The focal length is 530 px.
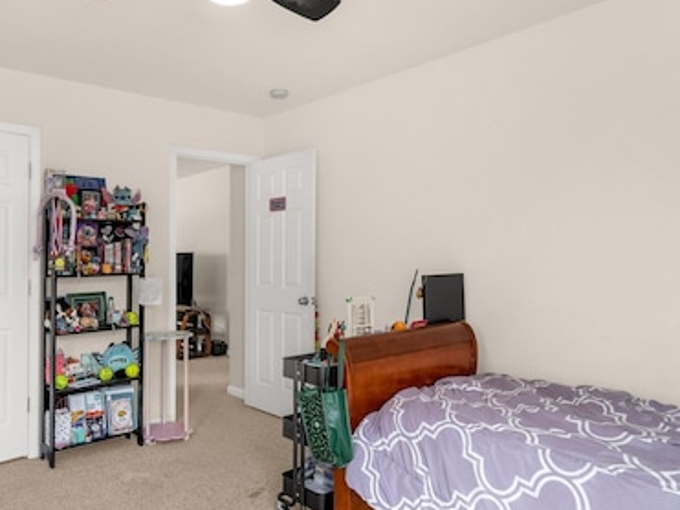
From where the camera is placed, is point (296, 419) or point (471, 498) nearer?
point (471, 498)

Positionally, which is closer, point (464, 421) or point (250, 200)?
point (464, 421)

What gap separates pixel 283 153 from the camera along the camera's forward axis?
436 centimetres

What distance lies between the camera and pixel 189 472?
9.96 ft

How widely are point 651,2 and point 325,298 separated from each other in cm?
249

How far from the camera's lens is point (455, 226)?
3.36 meters

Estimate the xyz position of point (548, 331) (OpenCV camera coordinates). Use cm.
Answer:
(105, 40, 300)

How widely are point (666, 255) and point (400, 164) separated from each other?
1532 millimetres

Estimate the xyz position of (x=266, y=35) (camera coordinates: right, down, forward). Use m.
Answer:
(-0.41, -1.18, 2.86)

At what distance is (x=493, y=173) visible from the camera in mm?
3196

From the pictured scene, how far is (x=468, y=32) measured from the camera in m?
3.03

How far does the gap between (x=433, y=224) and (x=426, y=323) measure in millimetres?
640

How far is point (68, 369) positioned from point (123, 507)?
3.39 ft

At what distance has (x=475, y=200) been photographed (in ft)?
10.7

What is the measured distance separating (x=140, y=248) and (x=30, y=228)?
71 centimetres

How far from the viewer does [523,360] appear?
10.1 ft

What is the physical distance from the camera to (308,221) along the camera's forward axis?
4007 mm

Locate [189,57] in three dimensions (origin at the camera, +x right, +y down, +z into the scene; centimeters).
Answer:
(-91, -118, 308)

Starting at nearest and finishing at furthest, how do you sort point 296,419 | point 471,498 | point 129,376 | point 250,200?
1. point 471,498
2. point 296,419
3. point 129,376
4. point 250,200

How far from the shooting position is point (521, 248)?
3096 millimetres

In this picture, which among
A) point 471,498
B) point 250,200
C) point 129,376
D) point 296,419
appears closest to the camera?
point 471,498

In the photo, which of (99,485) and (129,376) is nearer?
(99,485)

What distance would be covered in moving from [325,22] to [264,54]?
19.6 inches
